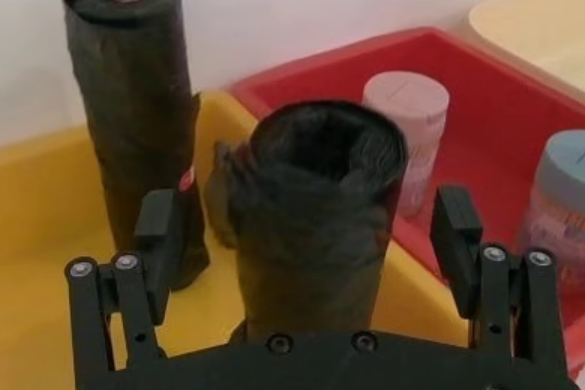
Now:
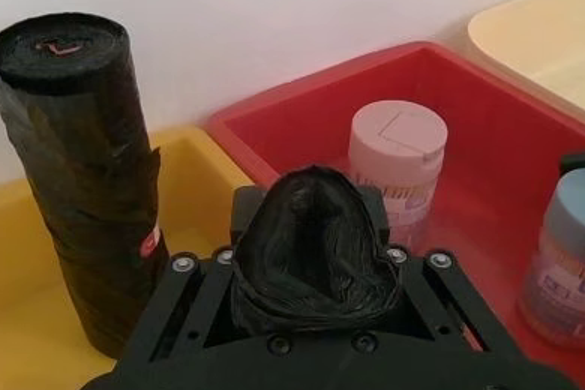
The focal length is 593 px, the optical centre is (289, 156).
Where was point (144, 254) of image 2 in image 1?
[182, 188]
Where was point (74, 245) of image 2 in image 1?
[124, 174]
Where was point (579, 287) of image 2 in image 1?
[565, 233]
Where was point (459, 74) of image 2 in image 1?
[461, 55]
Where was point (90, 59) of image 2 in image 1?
[150, 6]
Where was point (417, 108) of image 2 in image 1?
[423, 79]
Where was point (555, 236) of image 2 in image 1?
[544, 188]
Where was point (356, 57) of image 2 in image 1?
[366, 37]
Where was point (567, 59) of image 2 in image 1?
[561, 52]
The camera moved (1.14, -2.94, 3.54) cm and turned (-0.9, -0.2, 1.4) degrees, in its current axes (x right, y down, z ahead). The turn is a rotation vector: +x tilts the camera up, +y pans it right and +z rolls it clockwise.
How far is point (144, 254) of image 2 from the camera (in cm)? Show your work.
In image 1: (182, 188)
Lens distortion: small
Without the rotation = (182, 188) rotated by (0.9, 0.2, -1.4) degrees = (185, 181)
Disparity in y = 181 - 254 = -73 px
Pixels from centre = 181 - 156 = 25 px
Depth = (focal length · move down - pixels from centre · move ahead) / disparity = (593 · (-2.94) - 25 · 3.54) / (-73) = (-1743.42 - 88.5) / (-73) = -1831.92 / (-73) = 25.1 cm
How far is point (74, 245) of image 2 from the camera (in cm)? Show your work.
In image 1: (124, 174)
Lens distortion: small
Without the rotation = (124, 174) rotated by (0.9, 0.2, -1.4) degrees = (127, 169)
Disparity in y = 169 - 245 = -76 px
Pixels from centre = 169 - 156 = 13 px
Depth = (focal length · move down - pixels from centre · move ahead) / disparity = (593 · (-2.94) - 13 · 3.54) / (-76) = (-1743.42 - 46.02) / (-76) = -1789.44 / (-76) = 23.5 cm
